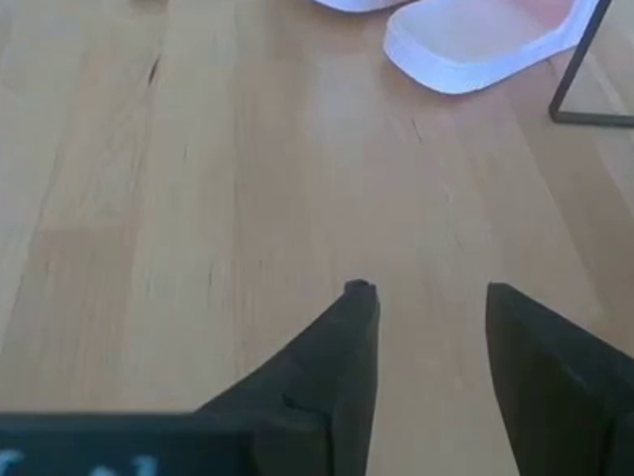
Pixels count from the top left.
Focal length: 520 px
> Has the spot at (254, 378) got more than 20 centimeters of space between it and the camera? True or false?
False.
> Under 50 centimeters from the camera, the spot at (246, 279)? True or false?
True.
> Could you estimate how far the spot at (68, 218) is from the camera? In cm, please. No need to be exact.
28
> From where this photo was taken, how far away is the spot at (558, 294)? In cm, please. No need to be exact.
26
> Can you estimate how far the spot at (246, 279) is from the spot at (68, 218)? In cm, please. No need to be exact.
9
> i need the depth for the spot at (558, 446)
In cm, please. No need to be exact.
7
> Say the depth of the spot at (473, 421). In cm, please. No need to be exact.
22
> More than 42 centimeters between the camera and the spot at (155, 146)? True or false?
False.
